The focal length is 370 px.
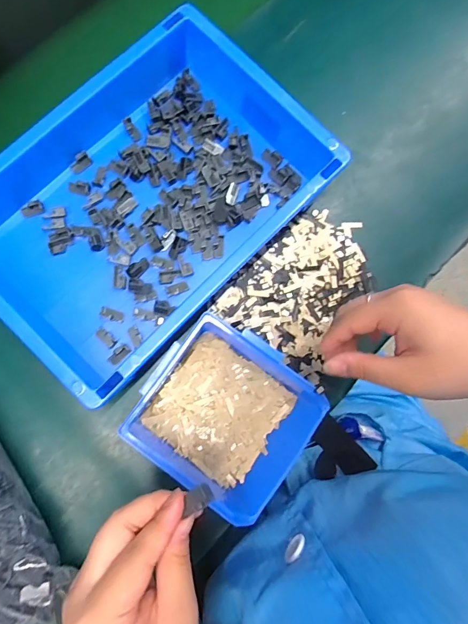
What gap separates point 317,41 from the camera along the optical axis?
44.6 centimetres

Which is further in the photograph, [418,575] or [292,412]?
[292,412]

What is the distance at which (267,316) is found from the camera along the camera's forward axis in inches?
14.40

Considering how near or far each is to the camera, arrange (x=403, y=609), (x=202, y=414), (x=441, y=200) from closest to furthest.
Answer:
(x=403, y=609)
(x=202, y=414)
(x=441, y=200)

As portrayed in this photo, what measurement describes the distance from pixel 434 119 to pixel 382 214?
0.131 metres

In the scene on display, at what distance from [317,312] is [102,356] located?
211 mm

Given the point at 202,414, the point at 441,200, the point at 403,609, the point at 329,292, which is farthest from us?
the point at 441,200

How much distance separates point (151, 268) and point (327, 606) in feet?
0.908

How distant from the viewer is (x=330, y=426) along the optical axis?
422 millimetres

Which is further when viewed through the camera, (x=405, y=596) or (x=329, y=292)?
(x=329, y=292)

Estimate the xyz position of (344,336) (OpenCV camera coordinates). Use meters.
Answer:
(0.080, 0.018, 0.276)

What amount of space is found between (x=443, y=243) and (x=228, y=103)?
269mm

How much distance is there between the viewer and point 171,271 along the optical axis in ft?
1.145

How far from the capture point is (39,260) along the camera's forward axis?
0.339 meters

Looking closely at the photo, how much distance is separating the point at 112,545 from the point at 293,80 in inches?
19.03

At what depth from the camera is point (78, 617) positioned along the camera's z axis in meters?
0.180

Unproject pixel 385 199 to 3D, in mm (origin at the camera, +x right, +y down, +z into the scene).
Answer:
(162, -121, 413)

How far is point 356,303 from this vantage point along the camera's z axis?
0.288m

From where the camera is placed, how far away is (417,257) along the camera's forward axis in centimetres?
39.9

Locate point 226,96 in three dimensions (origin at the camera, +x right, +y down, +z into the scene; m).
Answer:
(-0.009, -0.218, 0.379)

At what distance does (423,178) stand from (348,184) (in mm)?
91

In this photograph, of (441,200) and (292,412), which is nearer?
(292,412)

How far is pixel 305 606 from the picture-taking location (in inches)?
7.99
